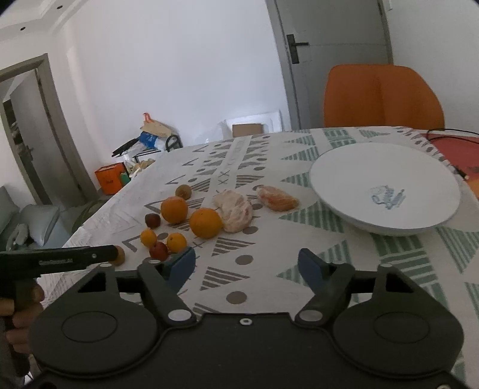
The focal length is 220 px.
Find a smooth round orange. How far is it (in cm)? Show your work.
Pixel: (205, 220)
Endpoints: (198, 209), (213, 236)
Apparent size = √((213 − 198)² + (236 − 209)²) = 31 px
Actual size ≈ 3.9 cm
Depth = focal length × actual size ÷ apparent size = 220 × 3.9 ÷ 31 = 27.7 cm
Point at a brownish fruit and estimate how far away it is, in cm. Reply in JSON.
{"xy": [152, 219], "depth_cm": 31.5}
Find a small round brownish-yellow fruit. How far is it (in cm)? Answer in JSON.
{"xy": [182, 189], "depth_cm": 36.3}
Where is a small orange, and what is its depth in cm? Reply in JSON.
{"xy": [175, 241], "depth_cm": 25.7}
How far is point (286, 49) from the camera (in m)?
1.363
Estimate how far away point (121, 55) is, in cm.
157.4
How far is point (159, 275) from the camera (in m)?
0.080
